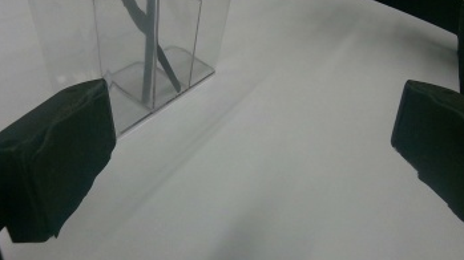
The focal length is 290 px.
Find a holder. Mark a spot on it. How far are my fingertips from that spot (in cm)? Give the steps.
Where the fingertips would meet: at (246, 89), depth ≈ 10.8 cm
Holder: at (130, 32), depth ≈ 15.8 cm
Ahead = object depth − fingertip depth = 15.8 − 10.8 = 5.0 cm
Right of the fingertips ≈ -6.1 cm
Down from the fingertips ≈ -3.4 cm
Total distance = √(ahead² + right² + down²) = √(5.0² + (-6.1)² + (-3.4)²) = 8.6 cm
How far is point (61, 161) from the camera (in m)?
0.062
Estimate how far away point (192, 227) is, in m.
0.161
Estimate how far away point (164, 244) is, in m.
0.152
